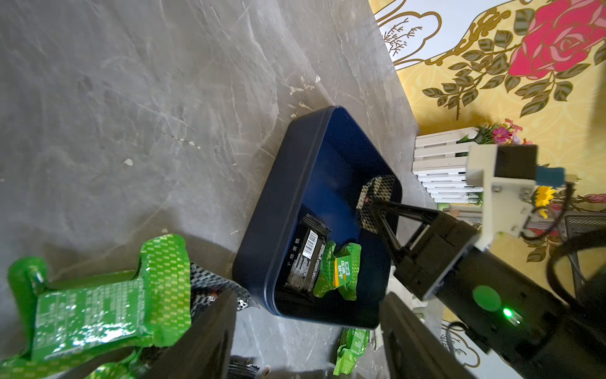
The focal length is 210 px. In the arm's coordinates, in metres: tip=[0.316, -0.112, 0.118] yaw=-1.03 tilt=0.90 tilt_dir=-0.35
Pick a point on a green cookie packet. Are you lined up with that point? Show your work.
Green cookie packet: pixel (339, 267)
Where the gripper would land if lowered vertically: (209, 253)
Gap right in the image ~ 0.149 m
Gap up in the image ~ -0.039 m
Image right, in the arm's axes = (cos(yaw), sin(yaw)) = (cos(-1.03), sin(-1.03)) = (0.515, -0.857)
Image up, in the arm's axes = (-sin(yaw), cos(yaw)) = (0.857, 0.515)
Move = gap right * image right + gap up * image up = 0.149 * (0.515, -0.857) + (-0.039) * (0.857, 0.515) = (0.043, -0.148) m
New position = tip + move = (0.316, -0.112) + (0.043, -0.148) = (0.359, -0.260) m
Length of the move = sqrt(0.043**2 + (-0.148)**2) = 0.154 m
Lined up (within 0.02 m)? 0.154 >= 0.02, so no
